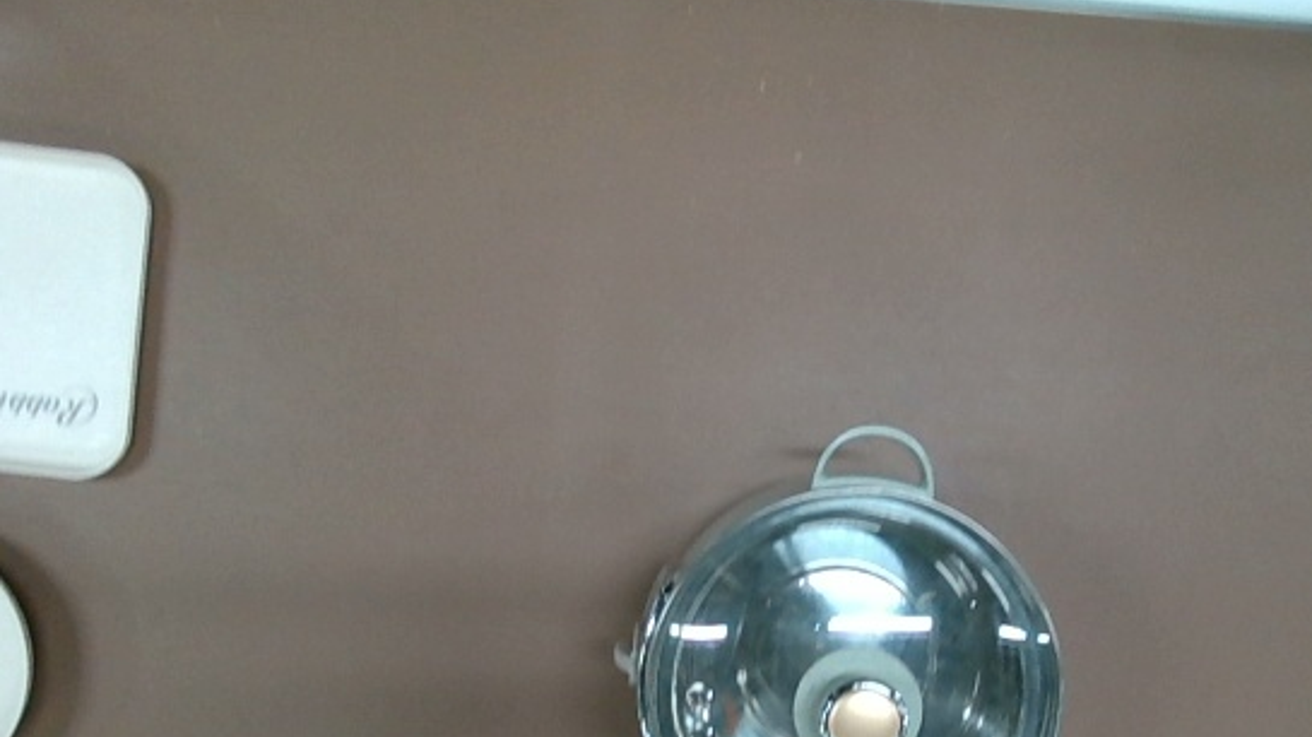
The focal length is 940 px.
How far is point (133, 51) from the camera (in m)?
0.633
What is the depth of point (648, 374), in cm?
65.2
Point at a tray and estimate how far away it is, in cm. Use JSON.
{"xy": [58, 314], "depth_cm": 63.3}
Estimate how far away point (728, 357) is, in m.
0.653
